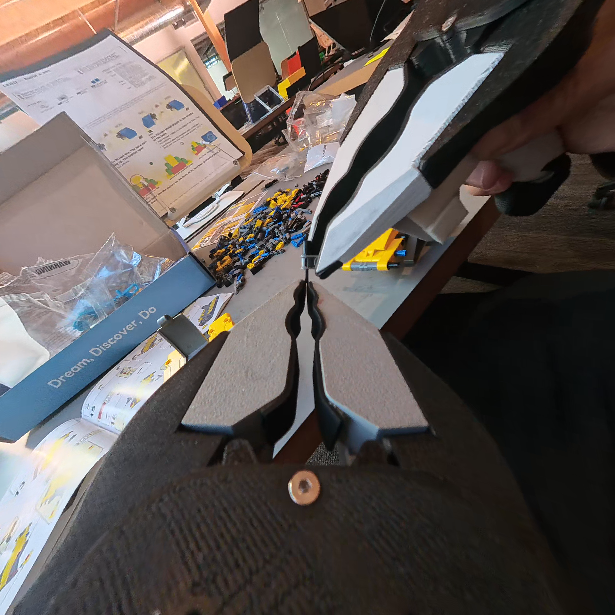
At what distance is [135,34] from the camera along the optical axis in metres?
4.903

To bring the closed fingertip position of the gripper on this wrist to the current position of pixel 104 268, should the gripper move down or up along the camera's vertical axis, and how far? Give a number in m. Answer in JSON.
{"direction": "up", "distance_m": 0.036}

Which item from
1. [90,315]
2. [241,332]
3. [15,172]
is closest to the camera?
[241,332]

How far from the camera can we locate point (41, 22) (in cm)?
404.4

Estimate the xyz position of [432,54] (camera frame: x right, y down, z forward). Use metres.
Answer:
(0.056, -0.114, 0.116)

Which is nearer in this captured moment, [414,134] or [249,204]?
[414,134]

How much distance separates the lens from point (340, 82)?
71.7 centimetres

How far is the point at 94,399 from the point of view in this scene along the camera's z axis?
287mm

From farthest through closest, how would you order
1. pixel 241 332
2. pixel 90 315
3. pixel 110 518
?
pixel 90 315, pixel 241 332, pixel 110 518

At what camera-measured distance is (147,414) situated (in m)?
0.067

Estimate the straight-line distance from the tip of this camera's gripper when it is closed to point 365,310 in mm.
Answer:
73

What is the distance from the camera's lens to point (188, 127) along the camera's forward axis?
604 millimetres

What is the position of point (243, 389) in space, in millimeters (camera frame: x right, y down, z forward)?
(-18, 23, 74)

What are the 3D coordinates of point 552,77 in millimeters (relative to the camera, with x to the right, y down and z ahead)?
(76, -72, 80)

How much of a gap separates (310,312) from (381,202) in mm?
56

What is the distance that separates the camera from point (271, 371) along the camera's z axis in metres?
0.080

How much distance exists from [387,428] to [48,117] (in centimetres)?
84.1

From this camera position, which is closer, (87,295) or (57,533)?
(57,533)

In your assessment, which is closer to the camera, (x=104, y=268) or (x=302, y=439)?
(x=302, y=439)

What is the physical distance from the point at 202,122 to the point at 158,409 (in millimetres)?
753

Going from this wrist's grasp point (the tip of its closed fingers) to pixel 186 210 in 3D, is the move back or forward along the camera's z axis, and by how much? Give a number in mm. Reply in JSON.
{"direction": "forward", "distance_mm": 426}

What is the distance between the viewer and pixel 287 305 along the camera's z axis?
0.109 metres

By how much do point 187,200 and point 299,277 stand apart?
442 mm

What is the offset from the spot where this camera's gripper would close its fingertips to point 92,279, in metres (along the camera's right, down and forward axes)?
(-0.242, -0.017, 0.139)

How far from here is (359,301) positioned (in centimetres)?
21.6

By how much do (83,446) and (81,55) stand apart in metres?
0.858

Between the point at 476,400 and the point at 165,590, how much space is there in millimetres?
275
